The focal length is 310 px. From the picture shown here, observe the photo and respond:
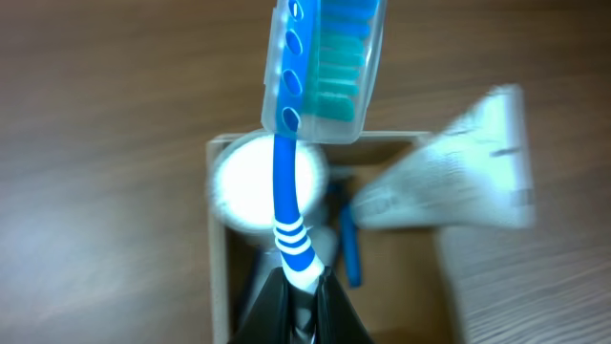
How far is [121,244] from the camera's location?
0.308 meters

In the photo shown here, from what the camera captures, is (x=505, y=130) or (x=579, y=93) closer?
(x=505, y=130)

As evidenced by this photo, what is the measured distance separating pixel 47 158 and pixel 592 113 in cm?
70.3

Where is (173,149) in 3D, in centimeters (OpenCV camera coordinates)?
(-14.7, -2.6, 34.0)

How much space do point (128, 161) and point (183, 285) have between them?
0.467 ft

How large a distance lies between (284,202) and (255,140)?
0.159 meters

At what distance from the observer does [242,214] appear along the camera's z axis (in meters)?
0.218

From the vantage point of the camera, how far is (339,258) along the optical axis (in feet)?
1.108

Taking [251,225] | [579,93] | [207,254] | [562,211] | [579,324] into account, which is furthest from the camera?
[579,93]

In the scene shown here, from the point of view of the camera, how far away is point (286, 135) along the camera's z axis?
0.293 ft

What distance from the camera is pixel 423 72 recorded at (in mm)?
419

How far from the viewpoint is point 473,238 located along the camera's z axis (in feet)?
1.210

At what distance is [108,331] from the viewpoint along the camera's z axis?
0.287 metres

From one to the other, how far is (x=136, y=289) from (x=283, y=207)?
0.285 m

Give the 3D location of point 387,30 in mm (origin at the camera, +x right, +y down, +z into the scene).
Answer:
(112, -198, 428)

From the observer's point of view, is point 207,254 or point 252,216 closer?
point 252,216

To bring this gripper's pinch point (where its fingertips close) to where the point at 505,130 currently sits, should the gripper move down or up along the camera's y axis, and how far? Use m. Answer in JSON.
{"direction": "up", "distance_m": 0.056}

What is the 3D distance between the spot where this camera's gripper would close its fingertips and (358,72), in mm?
67

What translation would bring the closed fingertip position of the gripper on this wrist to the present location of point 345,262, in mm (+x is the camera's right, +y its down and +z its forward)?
(43, 63, 241)

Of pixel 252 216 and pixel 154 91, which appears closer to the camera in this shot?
pixel 252 216

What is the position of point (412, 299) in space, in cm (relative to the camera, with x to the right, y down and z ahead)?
(11.7, 13.9, 33.9)

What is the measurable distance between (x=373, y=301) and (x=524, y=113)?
13.20 inches

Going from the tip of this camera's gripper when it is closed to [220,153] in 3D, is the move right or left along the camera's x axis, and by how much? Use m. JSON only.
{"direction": "left", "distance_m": 0.066}

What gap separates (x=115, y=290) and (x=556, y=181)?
0.539 meters

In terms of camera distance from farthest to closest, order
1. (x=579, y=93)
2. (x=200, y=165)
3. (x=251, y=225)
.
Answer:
1. (x=579, y=93)
2. (x=200, y=165)
3. (x=251, y=225)

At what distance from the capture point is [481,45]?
44.8cm

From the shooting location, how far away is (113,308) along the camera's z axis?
292 mm
